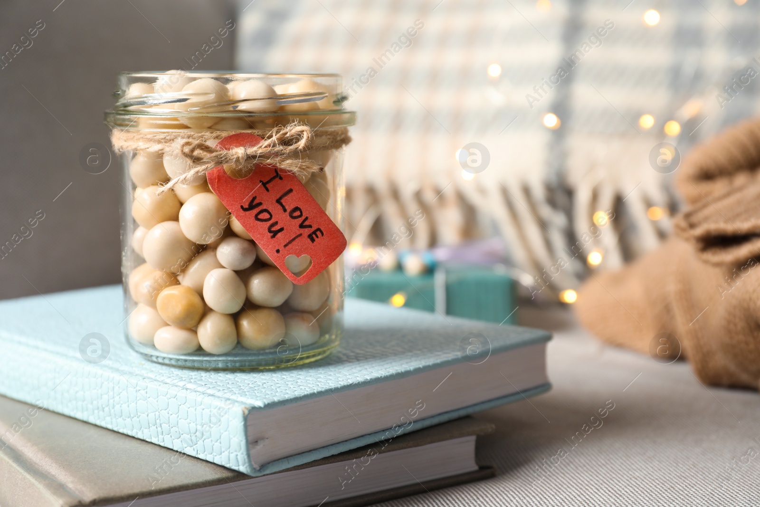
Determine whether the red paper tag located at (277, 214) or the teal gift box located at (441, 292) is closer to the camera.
The red paper tag.

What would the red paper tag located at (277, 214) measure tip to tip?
~5.8 centimetres.

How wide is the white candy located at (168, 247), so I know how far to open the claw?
~1.8 centimetres.

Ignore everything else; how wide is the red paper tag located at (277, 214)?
~2.6 centimetres.

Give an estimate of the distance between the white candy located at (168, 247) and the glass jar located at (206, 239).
~1.5 centimetres.

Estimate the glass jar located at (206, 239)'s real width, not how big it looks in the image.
~8.0 centimetres.

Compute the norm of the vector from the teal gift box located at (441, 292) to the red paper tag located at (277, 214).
~25.1 centimetres.

